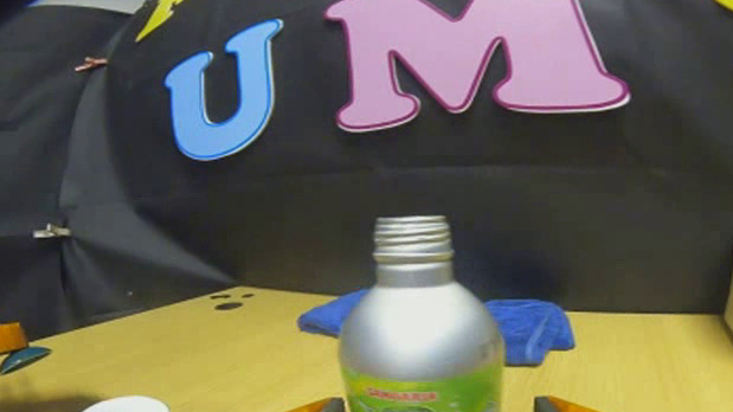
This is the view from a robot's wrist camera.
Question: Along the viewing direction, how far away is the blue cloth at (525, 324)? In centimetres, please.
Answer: 35.2 cm

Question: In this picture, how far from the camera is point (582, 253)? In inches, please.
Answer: 15.6 in

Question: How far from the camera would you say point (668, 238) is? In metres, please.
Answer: 0.326 m

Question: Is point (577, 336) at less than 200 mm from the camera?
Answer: No

